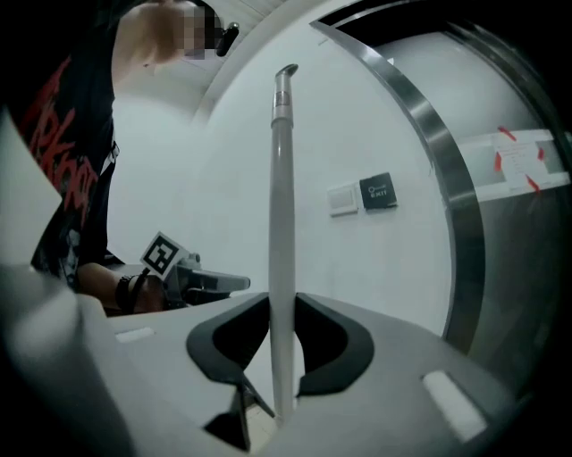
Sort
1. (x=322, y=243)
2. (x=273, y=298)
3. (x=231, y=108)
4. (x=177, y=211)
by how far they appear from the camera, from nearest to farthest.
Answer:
(x=273, y=298) → (x=322, y=243) → (x=231, y=108) → (x=177, y=211)

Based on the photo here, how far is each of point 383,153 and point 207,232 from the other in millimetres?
1395

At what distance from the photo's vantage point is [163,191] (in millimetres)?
1873

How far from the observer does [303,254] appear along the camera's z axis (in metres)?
0.486

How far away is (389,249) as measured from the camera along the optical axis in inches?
12.02

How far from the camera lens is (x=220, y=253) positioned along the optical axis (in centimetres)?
97.6

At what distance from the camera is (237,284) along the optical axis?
0.233 meters

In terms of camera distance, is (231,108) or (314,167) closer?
(314,167)

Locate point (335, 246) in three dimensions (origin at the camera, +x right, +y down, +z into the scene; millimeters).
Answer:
(154, 64, 408)

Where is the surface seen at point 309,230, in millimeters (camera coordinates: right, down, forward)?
(82, 15, 474)

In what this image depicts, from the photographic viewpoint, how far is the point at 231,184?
899mm

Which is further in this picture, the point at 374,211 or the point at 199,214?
the point at 199,214

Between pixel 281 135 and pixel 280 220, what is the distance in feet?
0.240

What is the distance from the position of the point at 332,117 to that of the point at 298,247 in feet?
1.714

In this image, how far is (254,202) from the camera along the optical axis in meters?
0.703

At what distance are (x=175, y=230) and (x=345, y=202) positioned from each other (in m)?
2.652

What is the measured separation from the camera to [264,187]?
2.136ft

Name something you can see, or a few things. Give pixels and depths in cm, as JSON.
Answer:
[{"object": "broom", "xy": [282, 205], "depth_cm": 9.8}]
